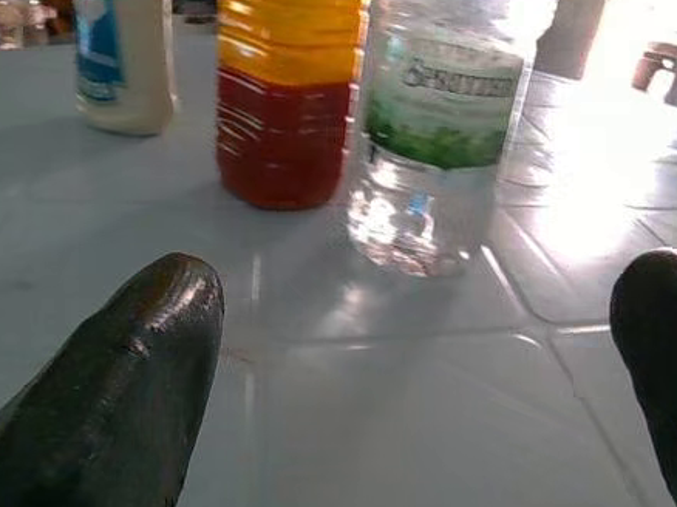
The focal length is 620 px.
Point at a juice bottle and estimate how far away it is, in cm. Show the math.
Pixel: (294, 50)
Endpoints: (217, 51), (356, 58)
Size in the image = √((356 − 217)² + (58 − 51)²) = 139 px
True size ≈ 6.2 cm
Distance from the camera = focal length × true size ÷ size in the image = 620 × 6.2 ÷ 139 = 27.7 cm
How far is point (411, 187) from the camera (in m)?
0.239
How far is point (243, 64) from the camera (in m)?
0.268
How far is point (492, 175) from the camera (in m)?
0.238
